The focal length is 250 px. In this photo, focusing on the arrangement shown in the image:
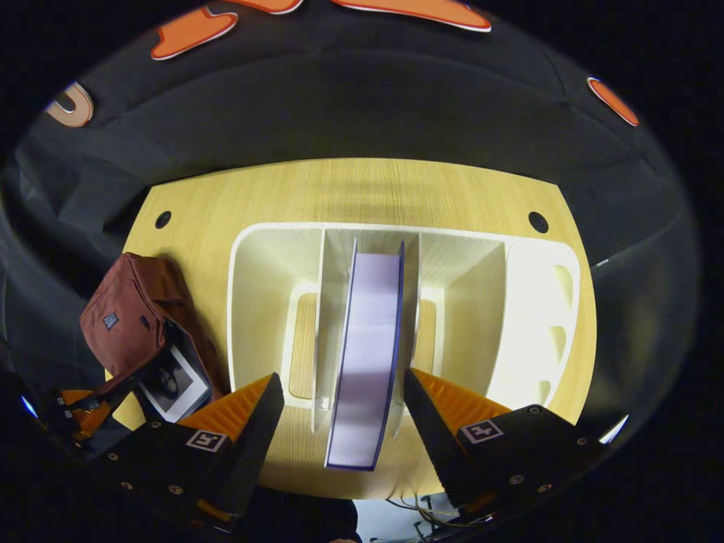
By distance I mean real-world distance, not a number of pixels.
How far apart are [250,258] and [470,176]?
47.1 cm

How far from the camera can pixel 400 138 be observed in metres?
0.360

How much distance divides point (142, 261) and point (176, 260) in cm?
11.1

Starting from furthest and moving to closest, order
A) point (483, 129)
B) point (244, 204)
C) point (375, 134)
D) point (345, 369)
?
point (244, 204) > point (375, 134) > point (483, 129) > point (345, 369)

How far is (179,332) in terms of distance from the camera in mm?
292

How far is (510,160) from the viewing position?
1.234ft

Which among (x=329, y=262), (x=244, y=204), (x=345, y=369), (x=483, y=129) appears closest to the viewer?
(x=345, y=369)

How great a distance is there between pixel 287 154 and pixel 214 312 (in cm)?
37.4

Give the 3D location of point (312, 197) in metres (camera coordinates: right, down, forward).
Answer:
(-0.091, -0.161, 0.433)

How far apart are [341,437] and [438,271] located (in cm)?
23.1

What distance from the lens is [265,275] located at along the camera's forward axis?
269 millimetres

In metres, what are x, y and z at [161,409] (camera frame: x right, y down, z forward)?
(-0.358, 0.291, 0.254)

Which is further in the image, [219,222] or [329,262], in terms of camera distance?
[219,222]

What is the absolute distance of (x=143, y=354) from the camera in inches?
9.93

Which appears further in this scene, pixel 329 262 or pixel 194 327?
pixel 194 327

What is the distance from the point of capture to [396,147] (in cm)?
39.6

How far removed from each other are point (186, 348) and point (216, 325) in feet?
0.243

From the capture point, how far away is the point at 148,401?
10.03 inches

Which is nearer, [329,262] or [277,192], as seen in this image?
[329,262]

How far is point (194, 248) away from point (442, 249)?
452 mm

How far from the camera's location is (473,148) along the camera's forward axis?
361 mm

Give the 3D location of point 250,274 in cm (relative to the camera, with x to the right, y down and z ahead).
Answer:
(-11.7, 0.3, 23.5)

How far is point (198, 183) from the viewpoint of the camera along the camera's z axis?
0.461 m
